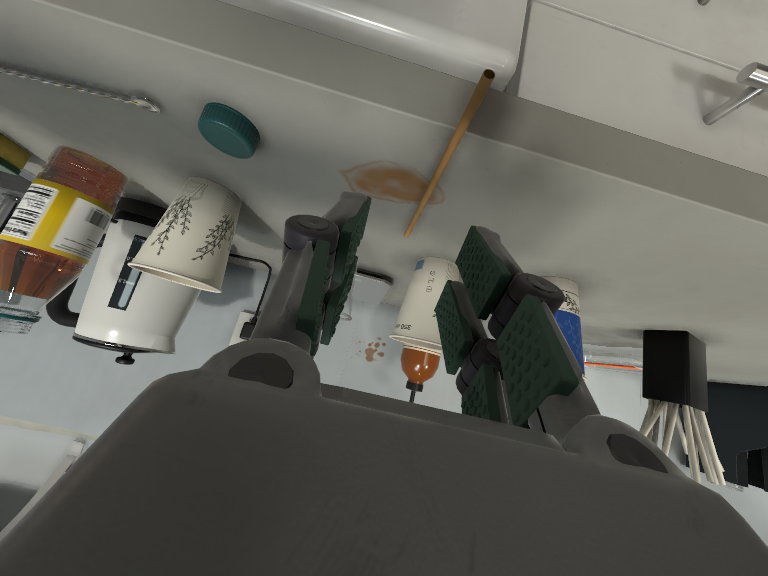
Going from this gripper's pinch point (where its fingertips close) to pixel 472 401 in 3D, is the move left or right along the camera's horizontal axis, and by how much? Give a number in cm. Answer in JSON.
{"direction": "right", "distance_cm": 2.0}

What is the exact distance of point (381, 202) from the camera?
10.92 inches

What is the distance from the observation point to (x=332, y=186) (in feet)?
0.89

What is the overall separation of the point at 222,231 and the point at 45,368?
0.67 meters

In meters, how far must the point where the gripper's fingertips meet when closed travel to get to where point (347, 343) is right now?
0.61

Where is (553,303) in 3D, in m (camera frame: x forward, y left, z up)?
(0.085, -0.050, -0.005)

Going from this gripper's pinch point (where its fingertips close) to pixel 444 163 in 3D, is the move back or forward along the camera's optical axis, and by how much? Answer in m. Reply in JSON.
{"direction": "forward", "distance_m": 0.069}

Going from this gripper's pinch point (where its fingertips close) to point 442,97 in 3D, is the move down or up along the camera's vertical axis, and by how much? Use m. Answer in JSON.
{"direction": "up", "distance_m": 0.113}

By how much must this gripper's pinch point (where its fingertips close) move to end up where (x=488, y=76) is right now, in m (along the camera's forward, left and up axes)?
(0.012, -0.041, 0.098)

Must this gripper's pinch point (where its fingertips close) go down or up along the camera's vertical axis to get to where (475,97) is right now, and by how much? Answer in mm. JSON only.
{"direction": "up", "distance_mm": 92}

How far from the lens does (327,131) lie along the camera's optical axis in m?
0.20

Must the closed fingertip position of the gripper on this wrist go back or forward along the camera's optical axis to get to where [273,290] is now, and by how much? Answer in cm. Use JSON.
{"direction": "back", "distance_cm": 6.5}

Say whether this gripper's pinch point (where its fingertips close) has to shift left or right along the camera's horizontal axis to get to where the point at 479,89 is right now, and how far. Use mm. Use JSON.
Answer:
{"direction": "right", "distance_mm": 38}

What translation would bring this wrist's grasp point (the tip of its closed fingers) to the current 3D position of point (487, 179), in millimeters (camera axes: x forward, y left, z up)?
(83, -66, 74)

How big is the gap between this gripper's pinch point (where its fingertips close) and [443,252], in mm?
239

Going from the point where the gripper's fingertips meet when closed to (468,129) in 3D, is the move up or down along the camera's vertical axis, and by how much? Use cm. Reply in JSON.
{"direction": "up", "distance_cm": 9.2}

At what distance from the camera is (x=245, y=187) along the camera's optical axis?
313mm

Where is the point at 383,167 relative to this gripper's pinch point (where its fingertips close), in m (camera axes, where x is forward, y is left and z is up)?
(0.098, 0.010, 0.089)

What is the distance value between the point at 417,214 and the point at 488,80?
139 mm
